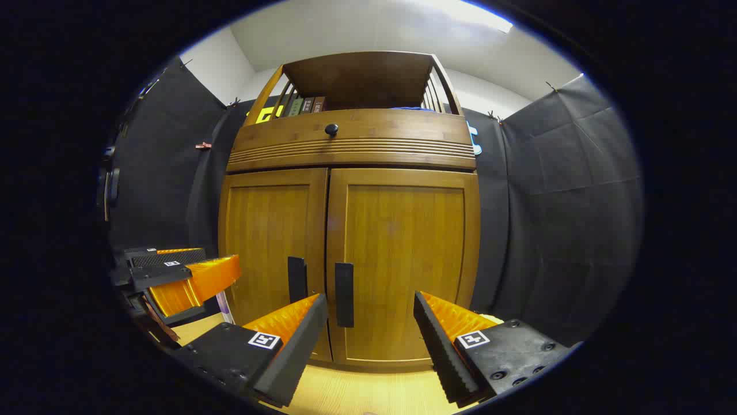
camera range to pixel x=470, y=87 (cm)	126.7
depth of pixel x=456, y=117 (cm)	33.1
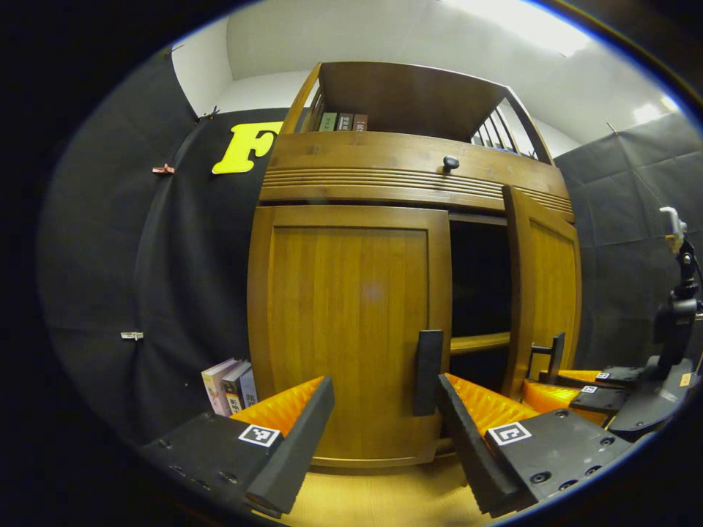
camera range to pixel x=476, y=312 (cm)	55.8
depth of pixel x=356, y=267 (cm)	30.7
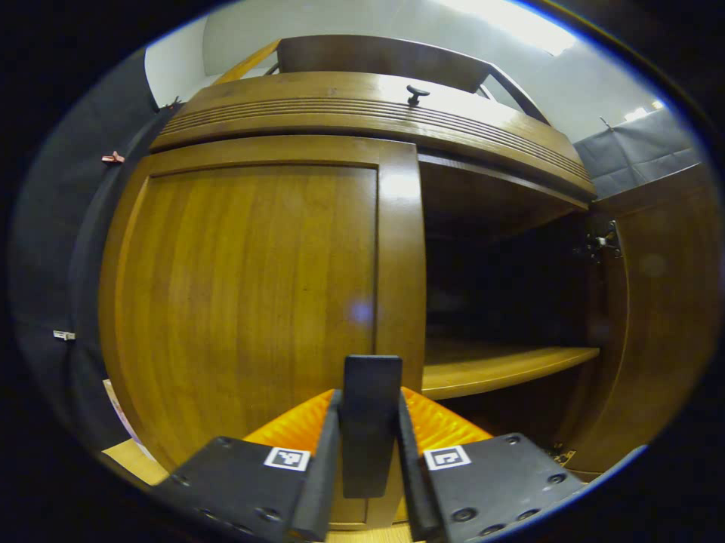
camera range to pixel x=299, y=449 (cm)	6.9
depth of pixel x=467, y=308 (cm)	53.3
